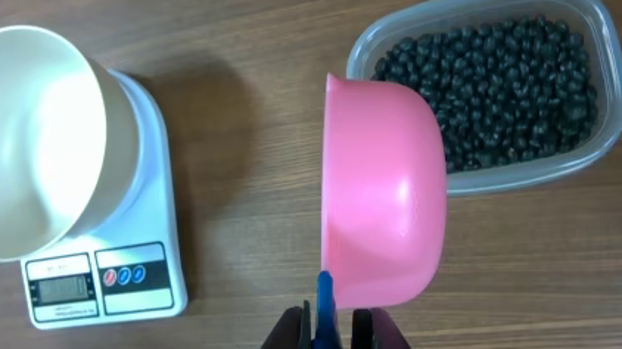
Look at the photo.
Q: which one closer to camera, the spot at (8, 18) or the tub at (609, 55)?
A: Going with the tub at (609, 55).
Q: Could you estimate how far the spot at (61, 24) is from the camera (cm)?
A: 46.9 cm or so.
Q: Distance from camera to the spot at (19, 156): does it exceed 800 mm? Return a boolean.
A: False
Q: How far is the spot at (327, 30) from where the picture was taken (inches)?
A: About 15.2 in from the camera.
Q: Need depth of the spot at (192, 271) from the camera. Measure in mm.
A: About 411 mm from the camera.
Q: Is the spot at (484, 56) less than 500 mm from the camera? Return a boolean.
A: True
